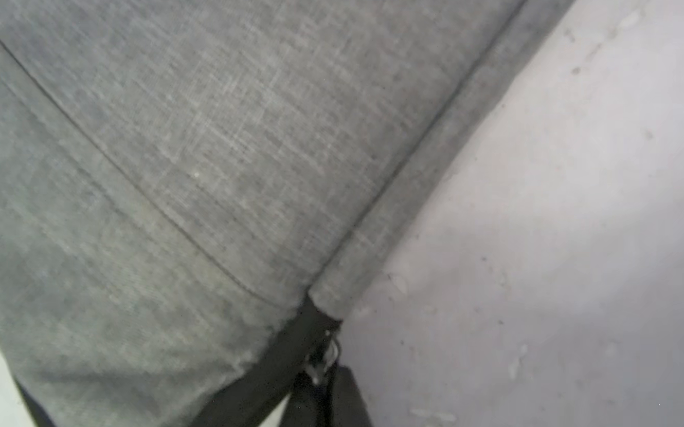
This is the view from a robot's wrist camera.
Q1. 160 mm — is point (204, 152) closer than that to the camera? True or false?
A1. true

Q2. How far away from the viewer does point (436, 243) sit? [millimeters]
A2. around 102 mm

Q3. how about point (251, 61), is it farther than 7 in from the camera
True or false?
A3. false

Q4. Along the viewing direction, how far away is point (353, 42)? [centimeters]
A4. around 7.4 cm

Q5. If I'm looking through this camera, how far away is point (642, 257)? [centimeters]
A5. around 8.9 cm

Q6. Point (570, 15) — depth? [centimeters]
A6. around 10.0 cm

